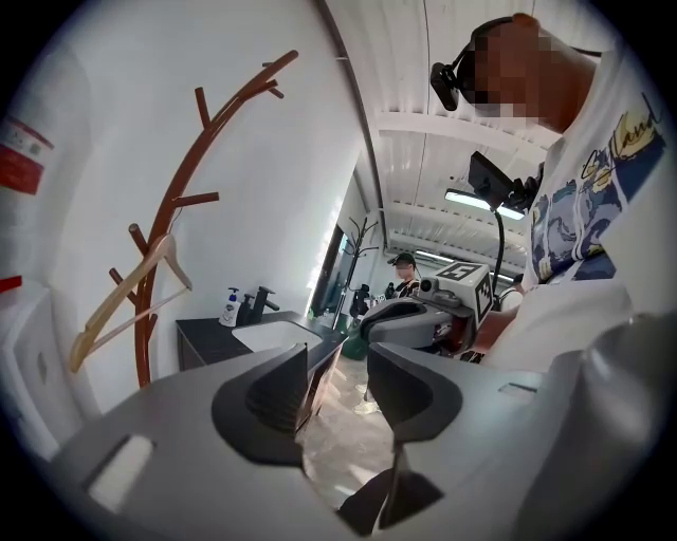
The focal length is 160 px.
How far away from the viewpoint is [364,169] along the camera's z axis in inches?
75.46

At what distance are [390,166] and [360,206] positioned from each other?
80.3cm

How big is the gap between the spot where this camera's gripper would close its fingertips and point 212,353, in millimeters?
538

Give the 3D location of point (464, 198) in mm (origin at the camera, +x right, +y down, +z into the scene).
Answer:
(1586, -892, 1600)

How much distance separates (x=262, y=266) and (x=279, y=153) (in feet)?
1.965

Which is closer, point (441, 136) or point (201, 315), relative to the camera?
point (201, 315)

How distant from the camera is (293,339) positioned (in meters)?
0.742

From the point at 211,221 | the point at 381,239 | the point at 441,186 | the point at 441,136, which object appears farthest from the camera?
the point at 381,239

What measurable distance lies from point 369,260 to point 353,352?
2197 millimetres

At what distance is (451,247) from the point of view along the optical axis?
3.736 meters

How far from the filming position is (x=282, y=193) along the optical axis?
795 millimetres

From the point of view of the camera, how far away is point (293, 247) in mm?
1016

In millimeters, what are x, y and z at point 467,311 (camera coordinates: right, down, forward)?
(151, 50, 155)

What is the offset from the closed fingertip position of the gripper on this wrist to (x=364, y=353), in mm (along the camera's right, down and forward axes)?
(380, 1203, 2085)

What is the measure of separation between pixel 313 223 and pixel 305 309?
2.445 ft

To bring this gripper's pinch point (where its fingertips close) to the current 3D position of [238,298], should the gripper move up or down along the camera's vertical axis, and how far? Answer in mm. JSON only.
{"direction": "down", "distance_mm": 94}

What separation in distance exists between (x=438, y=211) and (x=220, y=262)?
3.372 metres

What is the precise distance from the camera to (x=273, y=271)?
0.901 metres

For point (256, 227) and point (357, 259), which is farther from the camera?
point (357, 259)

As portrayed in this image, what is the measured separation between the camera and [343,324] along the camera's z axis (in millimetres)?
2060

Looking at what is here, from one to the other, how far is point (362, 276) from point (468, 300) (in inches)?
134.90

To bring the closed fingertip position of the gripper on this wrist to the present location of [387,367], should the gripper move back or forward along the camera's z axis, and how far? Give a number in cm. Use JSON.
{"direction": "back", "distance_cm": 3.3}

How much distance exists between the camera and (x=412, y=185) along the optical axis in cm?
226.8

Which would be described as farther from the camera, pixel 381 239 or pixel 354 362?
pixel 381 239

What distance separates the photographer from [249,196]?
61.9cm

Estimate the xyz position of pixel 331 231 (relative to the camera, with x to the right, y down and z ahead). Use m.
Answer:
(-0.061, -0.346, 1.459)

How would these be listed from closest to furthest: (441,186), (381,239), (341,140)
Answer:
(341,140), (441,186), (381,239)
